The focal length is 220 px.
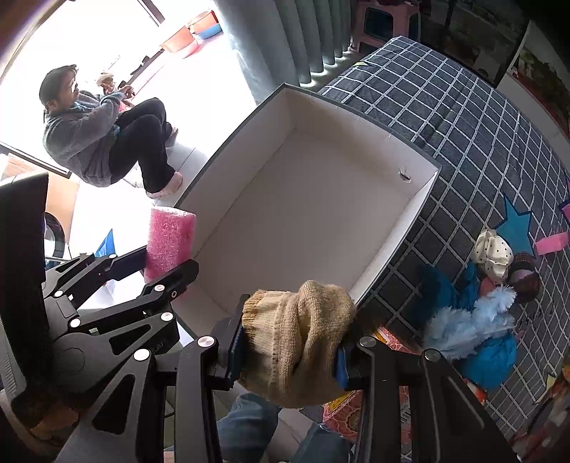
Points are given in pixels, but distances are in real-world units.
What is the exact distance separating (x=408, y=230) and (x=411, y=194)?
0.114m

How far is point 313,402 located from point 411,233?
0.244 m

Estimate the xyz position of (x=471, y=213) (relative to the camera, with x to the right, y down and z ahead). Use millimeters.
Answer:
(269, -43, 237)

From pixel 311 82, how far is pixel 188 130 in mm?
750

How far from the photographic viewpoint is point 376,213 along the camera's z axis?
26.5cm

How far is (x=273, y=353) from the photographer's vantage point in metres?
0.078

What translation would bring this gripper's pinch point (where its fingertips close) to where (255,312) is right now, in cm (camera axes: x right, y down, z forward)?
(-1.5, -0.7, -3.9)

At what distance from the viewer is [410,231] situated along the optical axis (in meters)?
0.254

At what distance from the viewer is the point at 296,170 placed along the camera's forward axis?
0.292 meters

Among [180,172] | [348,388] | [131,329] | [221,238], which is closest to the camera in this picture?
[348,388]

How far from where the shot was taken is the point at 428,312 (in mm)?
199

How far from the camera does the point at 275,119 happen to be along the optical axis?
249 millimetres

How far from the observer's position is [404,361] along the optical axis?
0.068 metres

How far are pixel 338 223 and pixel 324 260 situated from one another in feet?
0.169

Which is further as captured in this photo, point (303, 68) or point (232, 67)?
point (232, 67)

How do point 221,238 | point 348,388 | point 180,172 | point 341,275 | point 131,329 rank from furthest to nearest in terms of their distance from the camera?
point 180,172 > point 221,238 > point 341,275 > point 131,329 > point 348,388

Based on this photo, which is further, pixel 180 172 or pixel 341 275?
pixel 180 172

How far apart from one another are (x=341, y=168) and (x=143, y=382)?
0.299m

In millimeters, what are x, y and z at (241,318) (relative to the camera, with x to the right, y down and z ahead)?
(-21, 34, 92)

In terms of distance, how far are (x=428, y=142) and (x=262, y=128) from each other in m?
0.251

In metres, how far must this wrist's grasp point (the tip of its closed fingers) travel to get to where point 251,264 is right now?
0.165

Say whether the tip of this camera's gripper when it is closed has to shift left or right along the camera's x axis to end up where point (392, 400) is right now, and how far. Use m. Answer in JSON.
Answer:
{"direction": "right", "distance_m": 0.029}

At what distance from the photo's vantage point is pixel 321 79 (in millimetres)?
948

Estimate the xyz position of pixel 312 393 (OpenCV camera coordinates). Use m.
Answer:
(0.011, 0.066, 0.079)

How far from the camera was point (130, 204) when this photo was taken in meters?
1.090

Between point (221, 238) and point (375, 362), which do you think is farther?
point (221, 238)

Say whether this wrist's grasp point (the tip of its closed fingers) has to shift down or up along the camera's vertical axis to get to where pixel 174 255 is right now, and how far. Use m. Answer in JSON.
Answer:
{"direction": "up", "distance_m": 0.027}
